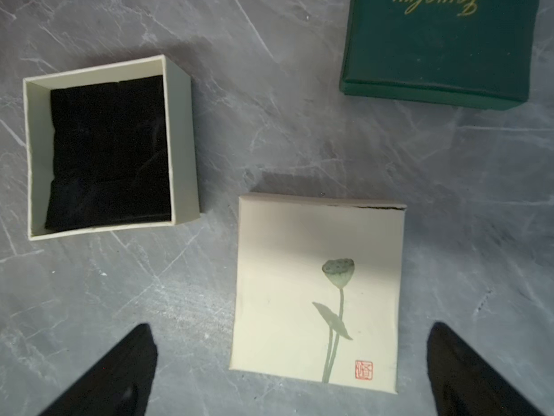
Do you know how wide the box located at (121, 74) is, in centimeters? 9.0 centimeters.
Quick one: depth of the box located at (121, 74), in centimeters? 17.1 centimeters.
